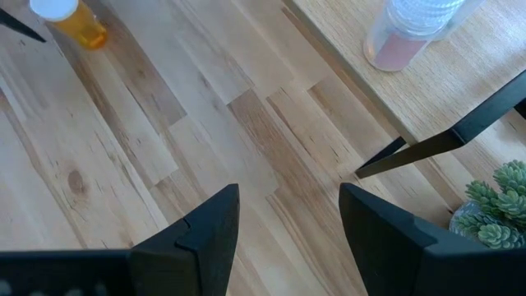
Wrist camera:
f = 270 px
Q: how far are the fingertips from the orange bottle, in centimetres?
32.4
